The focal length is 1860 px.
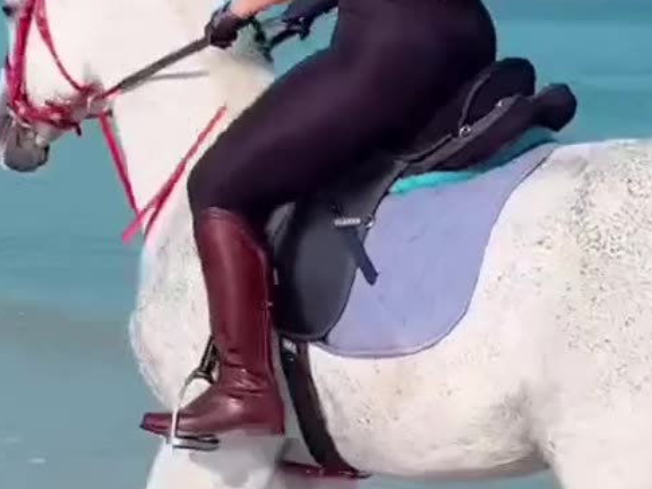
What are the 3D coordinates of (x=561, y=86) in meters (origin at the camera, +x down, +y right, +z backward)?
(-0.40, 0.59, -4.68)

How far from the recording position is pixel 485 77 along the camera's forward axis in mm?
4505

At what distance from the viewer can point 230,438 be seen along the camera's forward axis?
15.5 feet

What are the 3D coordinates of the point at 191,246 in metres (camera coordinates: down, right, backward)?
(0.01, -0.34, -4.77)

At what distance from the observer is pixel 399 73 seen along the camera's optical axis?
171 inches

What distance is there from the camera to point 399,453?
4.45 meters

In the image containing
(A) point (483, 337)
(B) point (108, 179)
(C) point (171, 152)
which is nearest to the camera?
(A) point (483, 337)

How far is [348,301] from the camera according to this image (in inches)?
175

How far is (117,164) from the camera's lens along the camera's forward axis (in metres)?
5.43

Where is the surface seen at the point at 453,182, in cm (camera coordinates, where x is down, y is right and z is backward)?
(-15, 30, -443)

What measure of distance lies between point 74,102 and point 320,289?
1063 millimetres

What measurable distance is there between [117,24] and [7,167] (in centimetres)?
62

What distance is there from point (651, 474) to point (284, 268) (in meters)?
1.03

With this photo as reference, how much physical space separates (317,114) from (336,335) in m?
0.54

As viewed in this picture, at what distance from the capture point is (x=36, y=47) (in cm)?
513

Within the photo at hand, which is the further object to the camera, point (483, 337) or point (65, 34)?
point (65, 34)

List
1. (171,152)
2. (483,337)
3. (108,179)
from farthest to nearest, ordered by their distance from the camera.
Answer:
(108,179) → (171,152) → (483,337)

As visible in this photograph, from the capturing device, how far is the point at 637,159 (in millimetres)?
4277

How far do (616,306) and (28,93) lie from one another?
6.17ft

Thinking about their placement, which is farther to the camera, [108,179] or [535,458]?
[108,179]

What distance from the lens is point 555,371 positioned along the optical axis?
417 centimetres

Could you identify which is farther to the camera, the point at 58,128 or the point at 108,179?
the point at 108,179

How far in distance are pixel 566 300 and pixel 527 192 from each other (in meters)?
0.29
